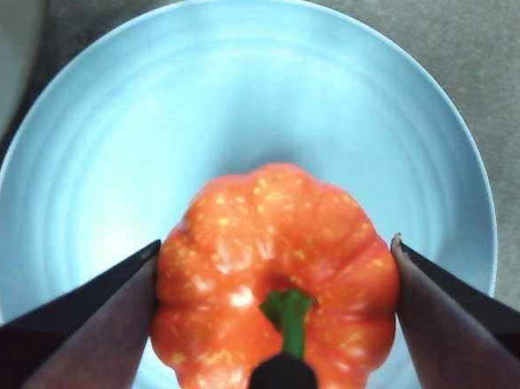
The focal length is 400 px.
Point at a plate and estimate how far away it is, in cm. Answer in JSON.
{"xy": [210, 87], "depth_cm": 18.1}
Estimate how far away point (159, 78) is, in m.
0.175
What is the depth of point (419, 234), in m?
0.186
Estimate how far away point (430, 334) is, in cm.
10.2
